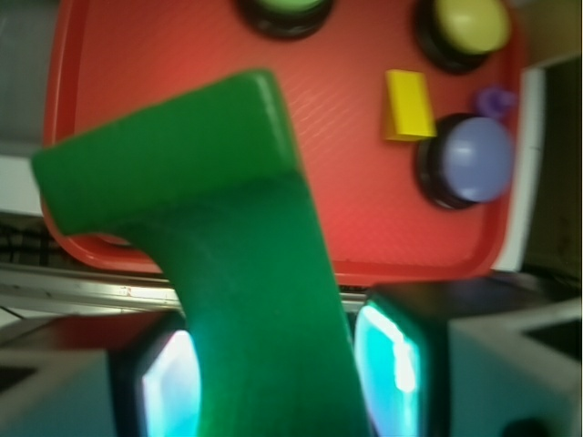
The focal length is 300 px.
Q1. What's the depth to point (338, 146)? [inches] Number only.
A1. 9.9

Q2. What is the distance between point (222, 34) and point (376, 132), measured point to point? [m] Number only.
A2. 0.148

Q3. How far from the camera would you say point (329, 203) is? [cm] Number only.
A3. 25.7

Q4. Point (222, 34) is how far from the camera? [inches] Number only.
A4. 9.1

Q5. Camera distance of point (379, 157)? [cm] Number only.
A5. 25.6

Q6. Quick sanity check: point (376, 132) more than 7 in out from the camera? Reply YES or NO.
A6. YES

